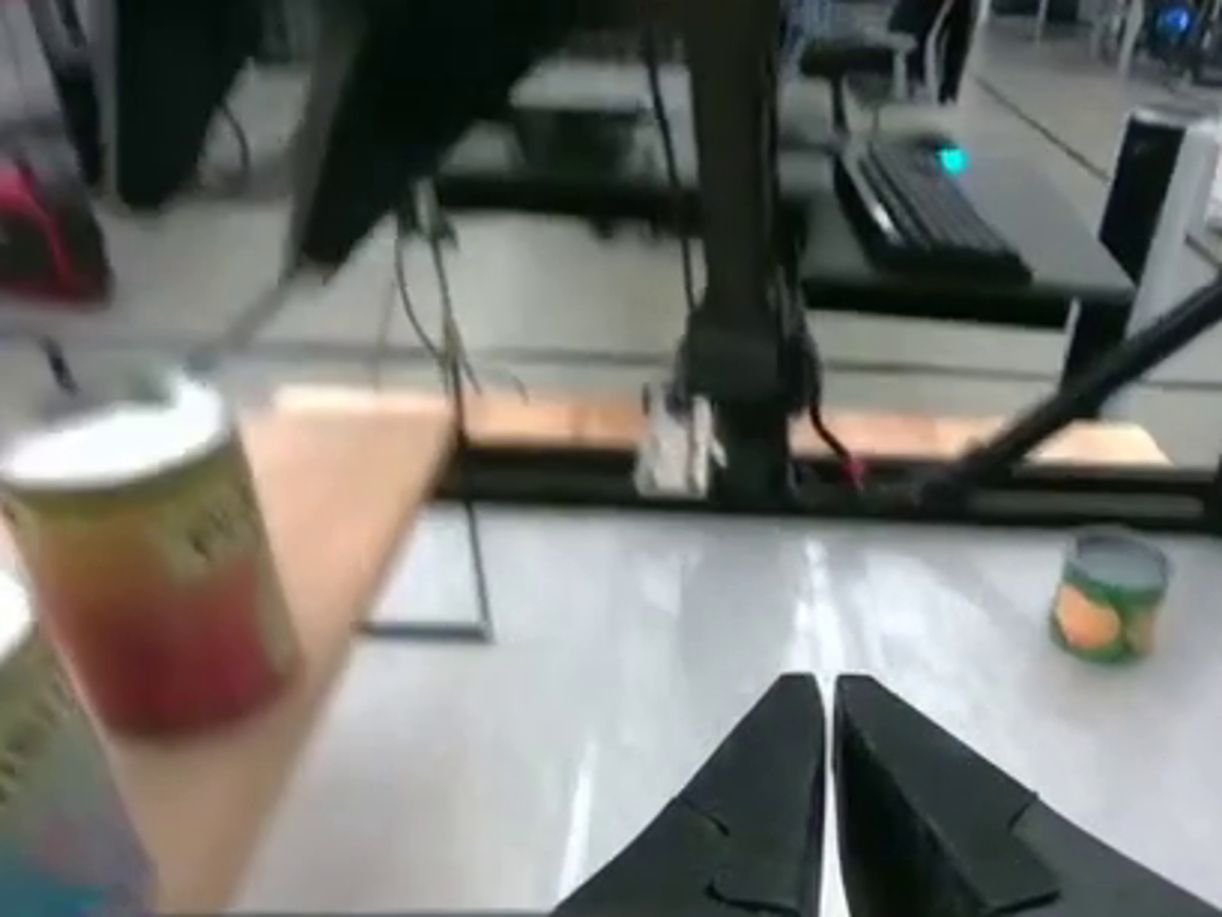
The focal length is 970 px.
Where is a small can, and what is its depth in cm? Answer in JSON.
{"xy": [123, 482], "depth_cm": 25.6}
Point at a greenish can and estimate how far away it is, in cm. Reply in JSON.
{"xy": [1112, 583], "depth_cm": 56.4}
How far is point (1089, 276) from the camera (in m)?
1.00
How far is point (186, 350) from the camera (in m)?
2.81
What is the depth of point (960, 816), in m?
0.07
